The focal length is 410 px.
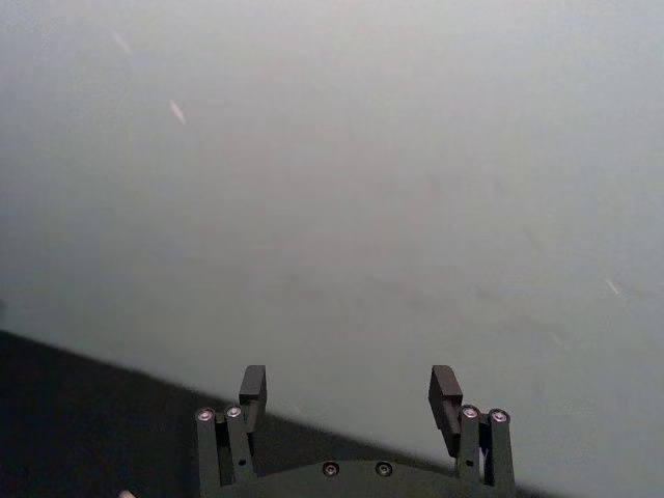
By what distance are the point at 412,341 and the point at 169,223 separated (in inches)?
12.75

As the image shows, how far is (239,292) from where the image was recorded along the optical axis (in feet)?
1.593

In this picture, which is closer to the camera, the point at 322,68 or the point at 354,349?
the point at 322,68

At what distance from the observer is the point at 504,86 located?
0.323m

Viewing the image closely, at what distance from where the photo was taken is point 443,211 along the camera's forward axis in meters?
0.366

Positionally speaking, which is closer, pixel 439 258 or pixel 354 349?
pixel 439 258

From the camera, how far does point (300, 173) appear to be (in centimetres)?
41.7

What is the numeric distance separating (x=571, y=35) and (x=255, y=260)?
1.164ft

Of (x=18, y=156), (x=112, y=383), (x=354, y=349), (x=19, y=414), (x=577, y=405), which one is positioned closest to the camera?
(x=577, y=405)

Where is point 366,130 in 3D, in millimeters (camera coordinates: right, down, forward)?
(34, -110, 378)

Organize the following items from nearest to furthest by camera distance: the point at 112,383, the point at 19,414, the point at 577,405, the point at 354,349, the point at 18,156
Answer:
1. the point at 577,405
2. the point at 354,349
3. the point at 19,414
4. the point at 112,383
5. the point at 18,156

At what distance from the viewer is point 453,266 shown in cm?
37.3

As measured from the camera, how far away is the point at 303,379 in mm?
474

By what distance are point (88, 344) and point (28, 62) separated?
1.353 ft

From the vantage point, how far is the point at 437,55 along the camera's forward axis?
1.111ft

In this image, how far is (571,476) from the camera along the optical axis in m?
0.371

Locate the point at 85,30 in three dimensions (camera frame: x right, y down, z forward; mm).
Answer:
(-298, -267, 494)

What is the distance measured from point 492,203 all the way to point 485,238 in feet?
0.100

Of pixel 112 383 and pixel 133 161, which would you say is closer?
pixel 133 161

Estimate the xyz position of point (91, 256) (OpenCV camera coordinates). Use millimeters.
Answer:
(-343, 11, 584)

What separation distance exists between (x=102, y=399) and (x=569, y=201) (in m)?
0.568

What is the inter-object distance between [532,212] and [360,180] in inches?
6.04

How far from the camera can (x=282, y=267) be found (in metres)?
0.452
